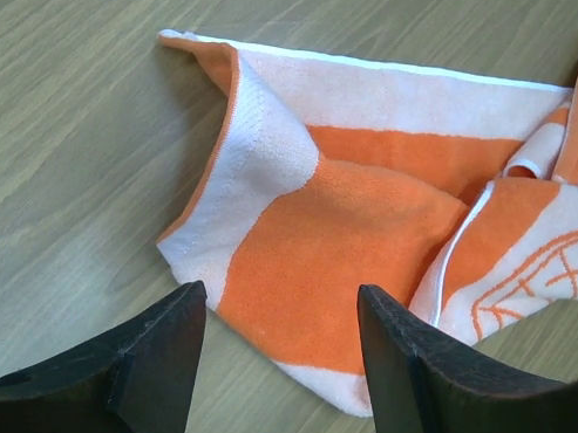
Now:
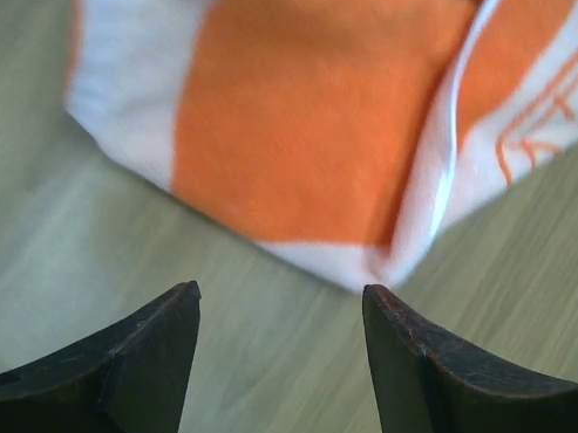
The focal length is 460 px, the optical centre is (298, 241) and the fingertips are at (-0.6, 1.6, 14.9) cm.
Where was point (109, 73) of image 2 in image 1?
[200, 230]
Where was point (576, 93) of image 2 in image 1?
[536, 278]
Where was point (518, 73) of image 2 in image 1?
[493, 259]
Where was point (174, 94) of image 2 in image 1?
[236, 243]
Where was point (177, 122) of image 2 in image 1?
[232, 261]
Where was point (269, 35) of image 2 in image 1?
[313, 213]
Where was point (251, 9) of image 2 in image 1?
[307, 201]
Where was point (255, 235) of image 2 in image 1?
[274, 355]
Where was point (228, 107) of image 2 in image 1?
[272, 255]
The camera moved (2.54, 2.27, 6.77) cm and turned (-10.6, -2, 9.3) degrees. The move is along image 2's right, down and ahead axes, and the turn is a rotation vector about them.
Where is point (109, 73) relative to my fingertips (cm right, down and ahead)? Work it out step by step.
Match in image 1: (200, 230)
Lens distortion: small
With the camera's turn undone = (200, 230) rotated by (10.6, 2, -9.3) degrees = (208, 159)
Shift in x = 208 - 109 = 99 px
Pixels from centre = 208 - 298 = -90 px
Depth = (focal length * move right - pixels from centre * move ahead) / shift = (460 * 2.54 - (-90) * 6.77) / 99 = (1168.4 - (-609.3)) / 99 = 1777.7 / 99 = 18.0 cm
Right of the camera: about -7.5 cm
Down from the camera: about -6.7 cm
From the fingertips = (right, down, depth) - fingertips = (-7.5, -6.7, 18.0) - (-0.6, 1.6, 14.9) = (-6.9, -8.3, 3.1) cm
Between the fingers? no
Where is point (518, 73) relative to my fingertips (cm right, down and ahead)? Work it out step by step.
Match in image 1: (493, 259)
Lens distortion: small
With the camera's turn undone = (493, 259) rotated by (10.6, 2, -9.3) degrees = (509, 139)
Shift in y = 139 - 73 = 66 px
Pixels from centre = 139 - 241 = -102 px
Depth = (focal length * move down - pixels from centre * move ahead) / shift = (460 * 2.27 - (-102) * 6.77) / 66 = (1044.2 - (-690.54)) / 66 = 1734.74 / 66 = 26.3 cm
Right of the camera: about 12.7 cm
Down from the camera: about -9.7 cm
From the fingertips = (right, down, depth) - fingertips = (12.7, -9.7, 26.3) - (-0.6, 1.6, 14.9) = (13.3, -11.3, 11.4) cm
Between the fingers? no
